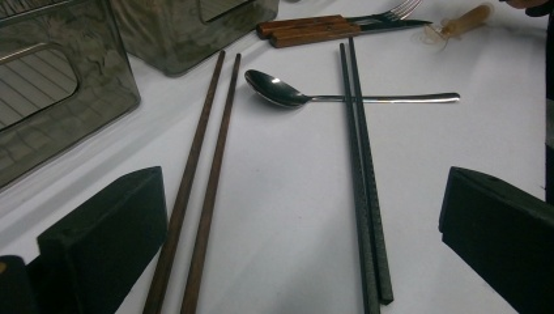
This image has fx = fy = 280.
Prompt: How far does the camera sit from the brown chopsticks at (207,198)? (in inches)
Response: 6.4 inches.

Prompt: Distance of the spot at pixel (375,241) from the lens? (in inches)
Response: 6.1 inches.

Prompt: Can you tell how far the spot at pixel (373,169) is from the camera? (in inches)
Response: 7.3 inches.

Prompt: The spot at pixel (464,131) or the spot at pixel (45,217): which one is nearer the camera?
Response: The spot at pixel (45,217).

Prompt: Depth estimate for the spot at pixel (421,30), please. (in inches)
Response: 12.6 inches.

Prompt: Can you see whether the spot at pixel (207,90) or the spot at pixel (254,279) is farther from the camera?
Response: The spot at pixel (207,90).

